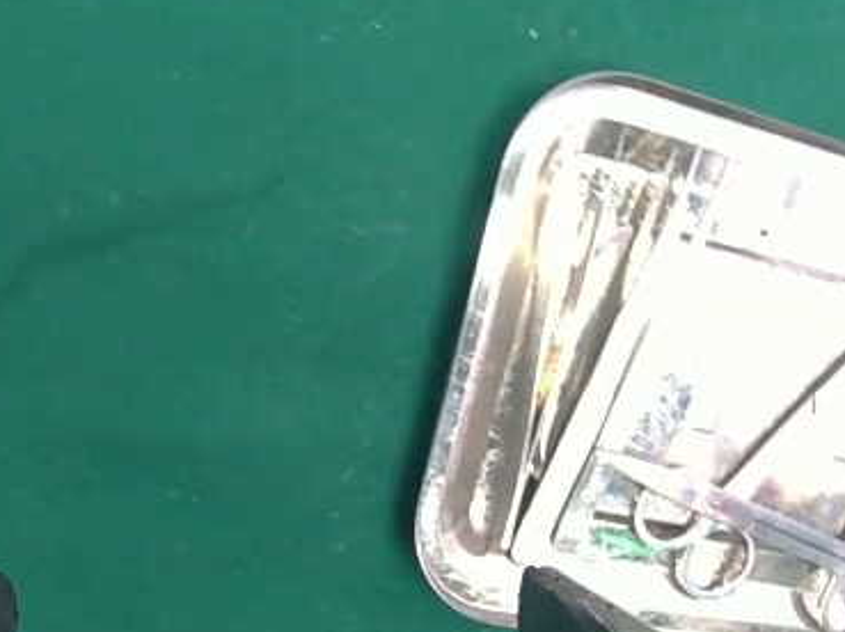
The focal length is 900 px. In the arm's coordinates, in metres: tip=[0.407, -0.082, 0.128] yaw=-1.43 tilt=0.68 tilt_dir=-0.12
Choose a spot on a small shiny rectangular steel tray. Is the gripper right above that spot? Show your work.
Small shiny rectangular steel tray: pixel (743, 392)
Where the gripper would land: (205, 449)
Offset right in the picture ≈ 0.175 m
Offset up in the picture ≈ 0.013 m
Picture right, in the arm's axes = (cos(yaw), sin(yaw)) = (cos(-1.43), sin(-1.43)) = (0.140, -0.990)
Picture up, in the arm's axes = (-sin(yaw), cos(yaw)) = (0.990, 0.140)
Move = offset right * picture right + offset up * picture up = 0.175 * (0.140, -0.990) + 0.013 * (0.990, 0.140) = (0.037, -0.171) m
New position = tip + move = (0.407, -0.082) + (0.037, -0.171) = (0.444, -0.253) m
Distance to move = sqrt(0.037^2 + (-0.171)^2) = 0.175 m
Lined up (within 0.02 m)? 0.175 >= 0.02, so no
